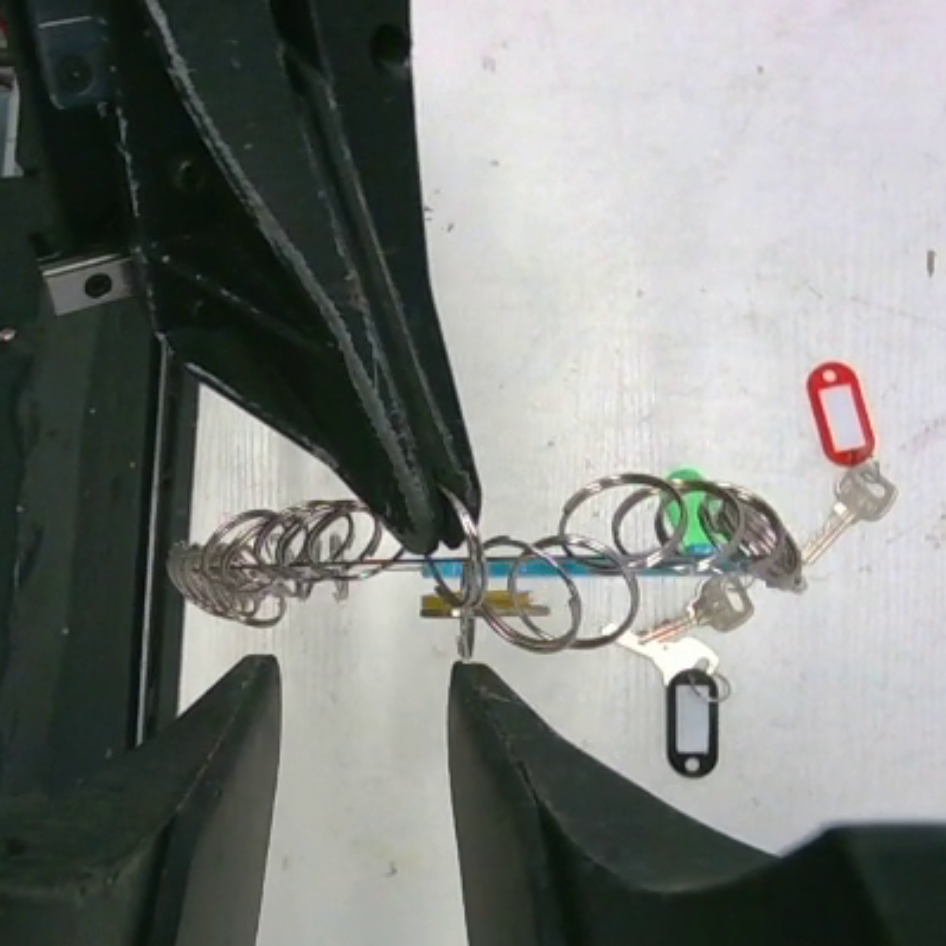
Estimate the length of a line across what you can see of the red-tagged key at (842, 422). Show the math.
Actual size ≈ 5.0 cm
Edges: (826, 363), (855, 465)
Size in pixels = √((855 - 826)² + (465 - 363)²) = 106 px
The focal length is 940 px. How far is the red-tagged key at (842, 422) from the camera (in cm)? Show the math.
Depth = focal length × actual size / size in pixels = 940 × 5.0 / 106 = 44.3 cm
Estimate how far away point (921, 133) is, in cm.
43.5
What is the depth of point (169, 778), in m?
0.093
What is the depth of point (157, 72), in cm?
15.7
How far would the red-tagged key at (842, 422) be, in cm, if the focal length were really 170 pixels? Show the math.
Depth = focal length × actual size / size in pixels = 170 × 5.0 / 106 = 8.0 cm
